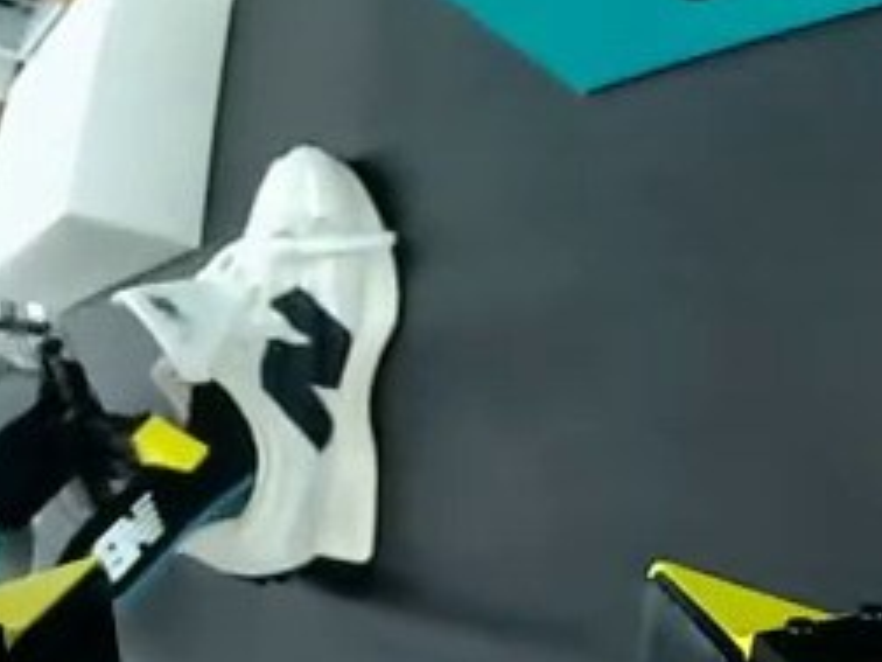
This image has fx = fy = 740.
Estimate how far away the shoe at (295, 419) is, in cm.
46.4
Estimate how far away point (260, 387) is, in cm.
42.4
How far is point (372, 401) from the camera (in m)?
0.48
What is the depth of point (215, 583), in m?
0.57
